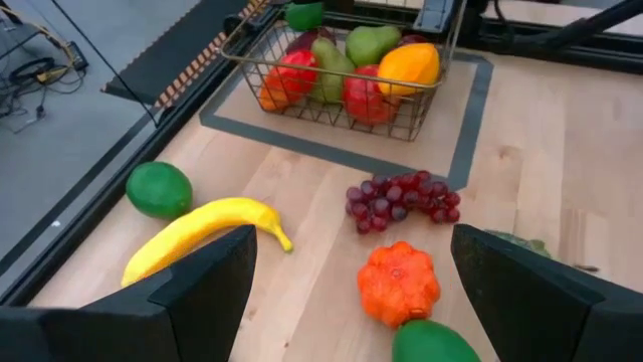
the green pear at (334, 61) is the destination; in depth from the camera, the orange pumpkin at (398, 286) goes farther
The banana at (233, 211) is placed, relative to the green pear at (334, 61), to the left in this shot.
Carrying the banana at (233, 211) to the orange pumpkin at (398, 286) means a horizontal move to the right in the frame.
